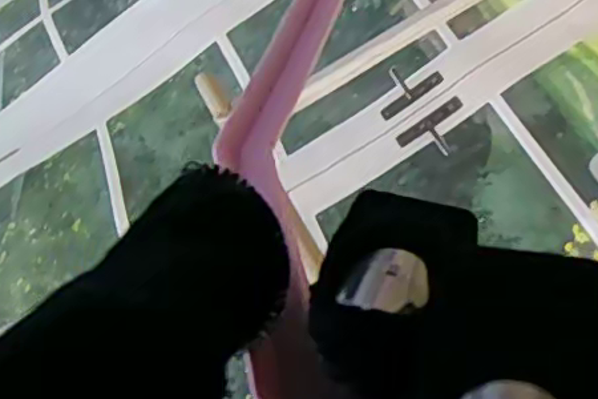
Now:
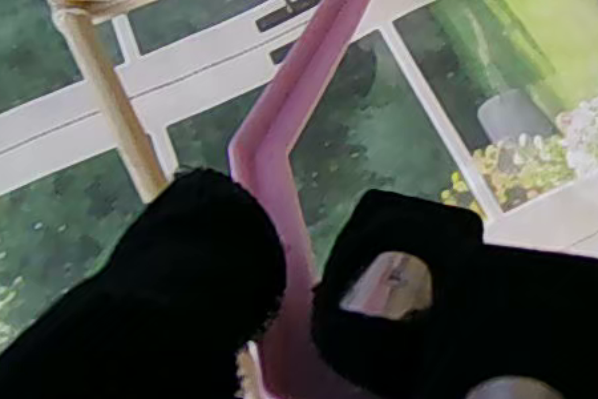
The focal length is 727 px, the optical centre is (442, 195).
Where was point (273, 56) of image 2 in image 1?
[400, 140]
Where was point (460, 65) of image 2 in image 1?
[567, 125]
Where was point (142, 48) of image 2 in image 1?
[288, 149]
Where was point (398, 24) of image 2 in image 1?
[505, 95]
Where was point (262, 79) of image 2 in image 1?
[390, 161]
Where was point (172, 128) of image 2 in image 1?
[316, 215]
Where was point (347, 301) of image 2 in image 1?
on the gripper
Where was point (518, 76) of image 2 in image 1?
out of view
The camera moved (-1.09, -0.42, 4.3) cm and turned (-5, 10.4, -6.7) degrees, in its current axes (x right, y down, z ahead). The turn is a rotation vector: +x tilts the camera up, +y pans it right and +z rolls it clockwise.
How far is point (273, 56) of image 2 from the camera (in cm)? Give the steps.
Match in image 1: (400, 140)
Lens distortion: small
Corrected for the turn = (400, 140) rotated by (5, -10.4, 6.7) degrees = (275, 61)
Shift in y = 61 - 56 = 5 px, too small to triangulate
Depth ≈ 68.7 cm
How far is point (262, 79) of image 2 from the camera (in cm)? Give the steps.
Match in image 1: (390, 161)
Lens distortion: small
Corrected for the turn = (390, 161) rotated by (5, -10.4, 6.7) degrees = (262, 81)
Shift in y = 81 - 79 = 2 px, too small to triangulate
Depth ≈ 67.7 cm
